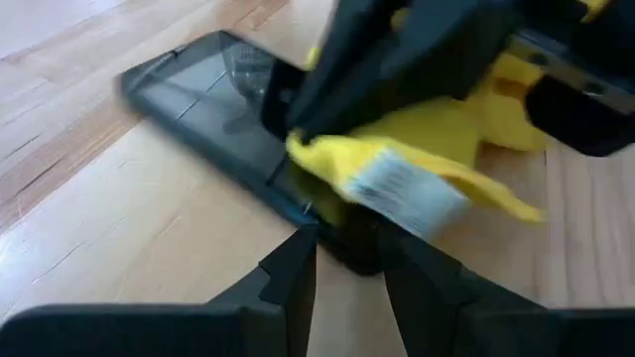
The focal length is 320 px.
Input: I'm checking: the spot at x=109, y=143 further than 8 centimeters from the camera? (yes/no)
Output: Yes.
Input: What's the distance to the spot at x=588, y=80 from the camera position? Answer in cm.
Output: 11.0 centimeters.
Input: Along the viewing direction, how far away is the spot at x=112, y=84? Answer in cm.
Output: 15.5 centimeters.
Input: Do you think the spot at x=235, y=115 or the spot at x=32, y=249 is closer to the camera?
Output: The spot at x=32, y=249.
Input: How far is it from the spot at x=32, y=249 over to the spot at x=112, y=84? Answer in cm.
Output: 8.8 centimeters.
Input: is the spot at x=279, y=170 closer than 7 centimeters to the camera
(yes/no)
Output: No.
